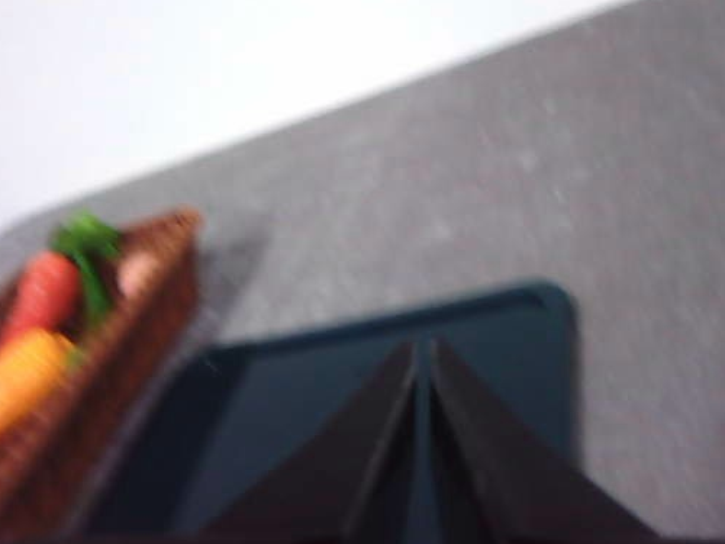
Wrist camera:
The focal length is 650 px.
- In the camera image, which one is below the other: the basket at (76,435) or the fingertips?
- the basket at (76,435)
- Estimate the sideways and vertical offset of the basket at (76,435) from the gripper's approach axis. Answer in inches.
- 7.9 in to the left, then 7.7 in down
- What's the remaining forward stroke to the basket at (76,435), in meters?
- approx. 0.205 m
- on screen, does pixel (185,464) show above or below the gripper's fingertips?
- below
